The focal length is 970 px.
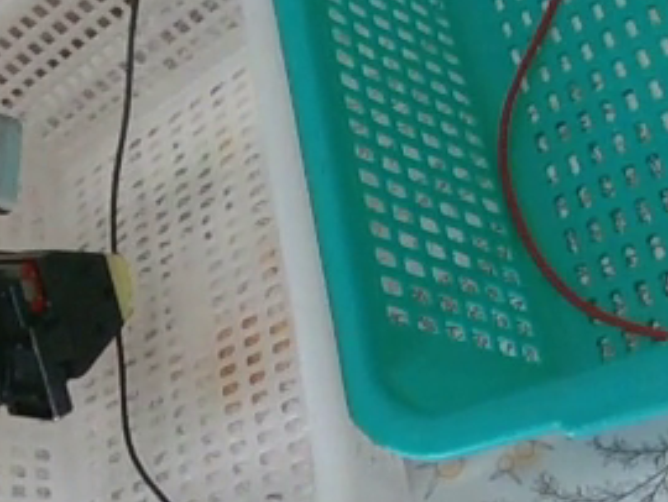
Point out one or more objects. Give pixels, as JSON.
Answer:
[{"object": "red cable", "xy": [508, 119]}]

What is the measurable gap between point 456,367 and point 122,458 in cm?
22.6

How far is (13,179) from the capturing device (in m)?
0.395

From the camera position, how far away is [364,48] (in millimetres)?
381

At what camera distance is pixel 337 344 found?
0.976 feet

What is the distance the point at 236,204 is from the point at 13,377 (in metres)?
0.158

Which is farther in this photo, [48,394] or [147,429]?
[147,429]

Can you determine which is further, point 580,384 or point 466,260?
point 466,260

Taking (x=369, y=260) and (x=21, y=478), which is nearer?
(x=369, y=260)

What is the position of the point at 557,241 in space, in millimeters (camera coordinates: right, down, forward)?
(83, -3, 386)

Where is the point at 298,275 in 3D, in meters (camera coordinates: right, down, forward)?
(-0.012, 0.008, 0.312)

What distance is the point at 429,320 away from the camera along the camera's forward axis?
12.70 inches

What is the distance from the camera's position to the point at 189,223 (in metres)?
0.505

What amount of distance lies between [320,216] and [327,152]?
0.024m

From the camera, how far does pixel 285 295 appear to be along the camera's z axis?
448 millimetres

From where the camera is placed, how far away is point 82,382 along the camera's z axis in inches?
20.12

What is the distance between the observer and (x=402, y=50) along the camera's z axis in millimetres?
401

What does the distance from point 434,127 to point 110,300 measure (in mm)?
158
